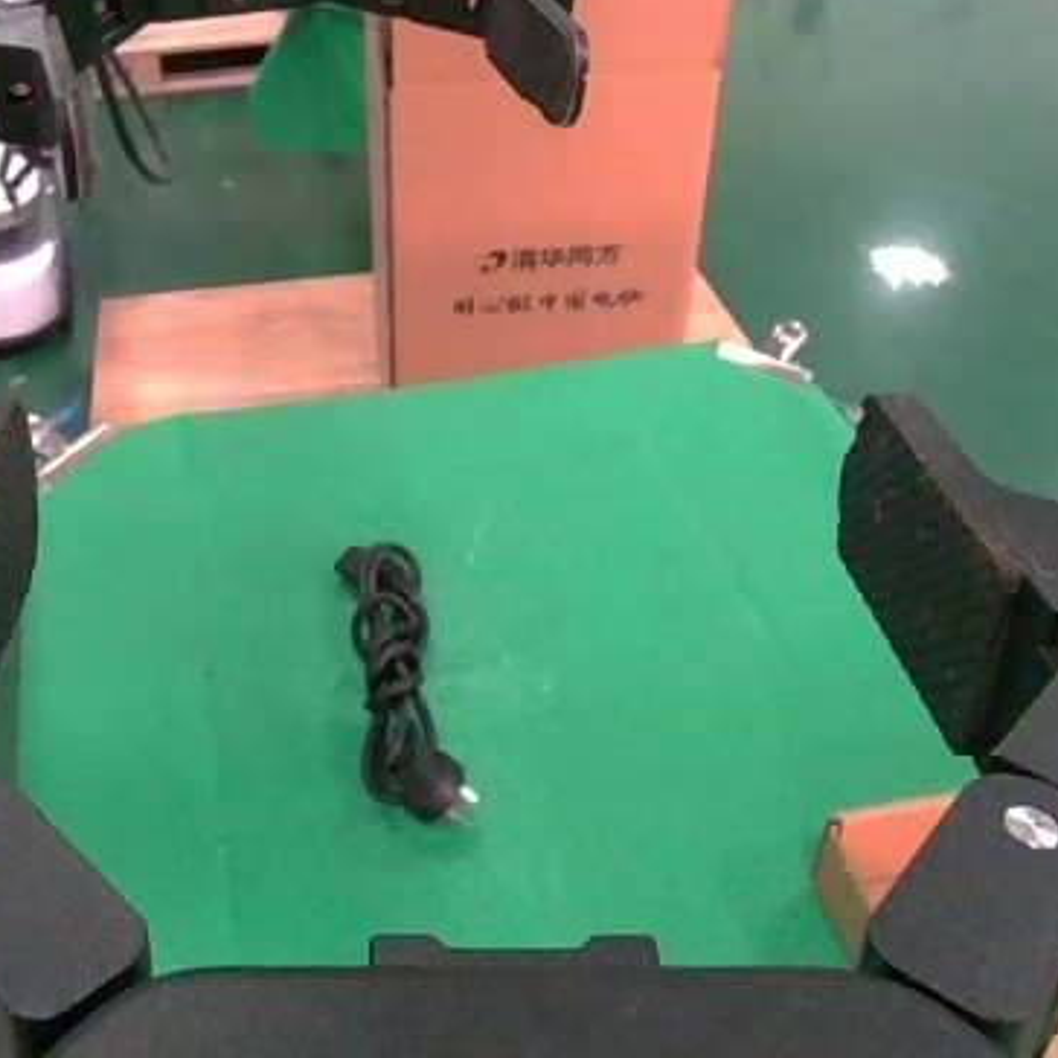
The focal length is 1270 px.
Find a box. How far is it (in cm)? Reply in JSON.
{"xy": [533, 213], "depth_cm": 170.0}
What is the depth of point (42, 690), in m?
0.754
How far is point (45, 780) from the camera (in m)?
0.696
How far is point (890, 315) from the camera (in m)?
2.072
